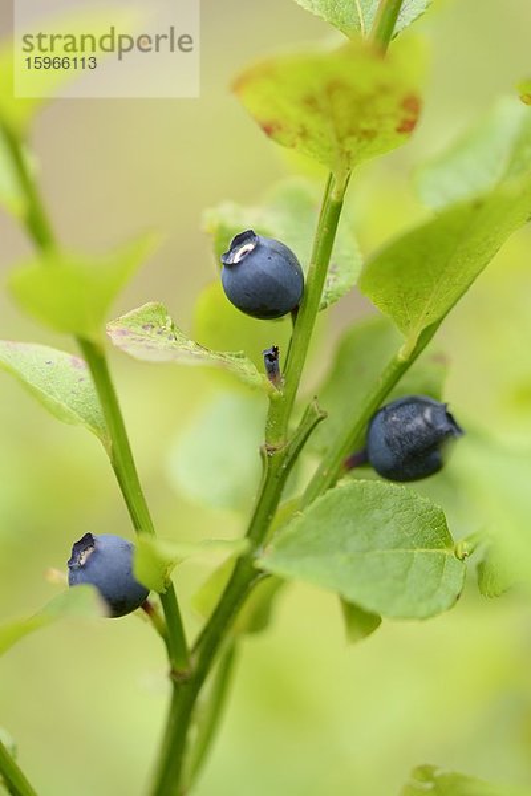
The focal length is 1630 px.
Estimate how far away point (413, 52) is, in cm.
17.6
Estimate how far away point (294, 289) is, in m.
0.130
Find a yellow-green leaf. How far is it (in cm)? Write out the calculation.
Location: (336, 101)
Opposite edges: (242, 101), (420, 101)
Apparent span = 420 - 242 = 178 px
Actual span: about 1.3 cm
Distance from the camera = focal length * actual span / apparent span = 1630 * 1.3 / 178 = 11.9 cm
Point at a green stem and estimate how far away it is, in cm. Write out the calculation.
Location: (264, 499)
Opposite edges: (169, 791), (344, 181)
Apparent span = sqrt((344 - 169)^2 + (791 - 181)^2) = 635 px
Actual span: about 5.2 cm
Distance from the camera = focal length * actual span / apparent span = 1630 * 5.2 / 635 = 13.3 cm
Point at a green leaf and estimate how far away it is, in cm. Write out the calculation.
Location: (373, 549)
Opposite edges: (283, 531), (463, 571)
Apparent span = sqrt((463 - 283)^2 + (571 - 531)^2) = 184 px
Actual span: about 1.4 cm
Distance from the camera = focal length * actual span / apparent span = 1630 * 1.4 / 184 = 12.4 cm
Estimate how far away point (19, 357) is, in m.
0.138
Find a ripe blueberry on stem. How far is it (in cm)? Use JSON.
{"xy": [410, 438], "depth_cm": 13.8}
